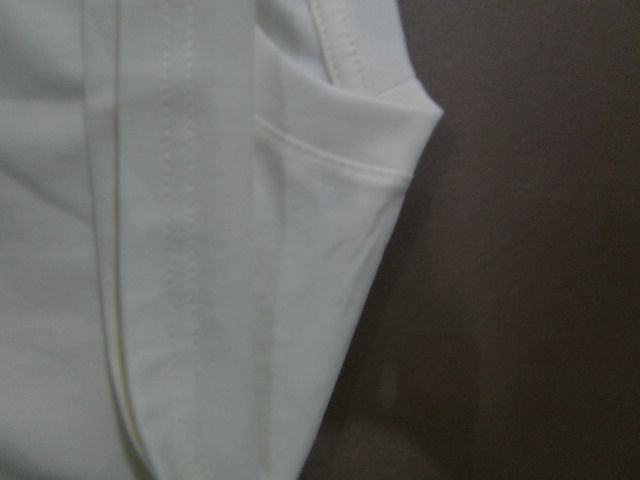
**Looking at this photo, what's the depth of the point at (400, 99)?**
14.8 centimeters

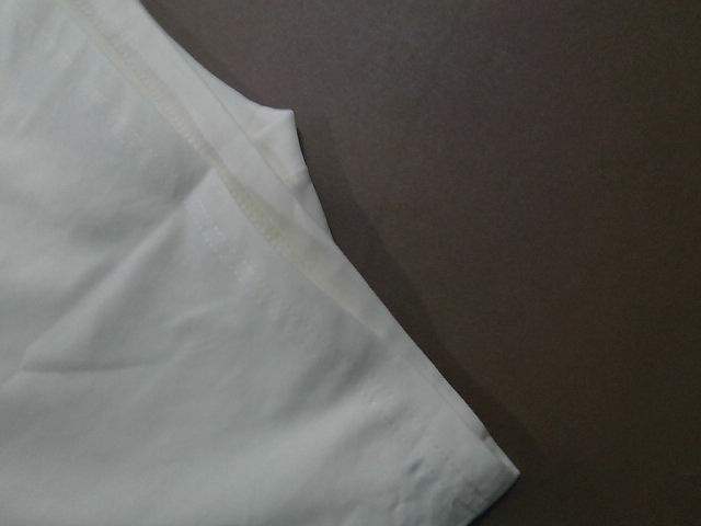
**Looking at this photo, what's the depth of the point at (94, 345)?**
19.8 centimeters

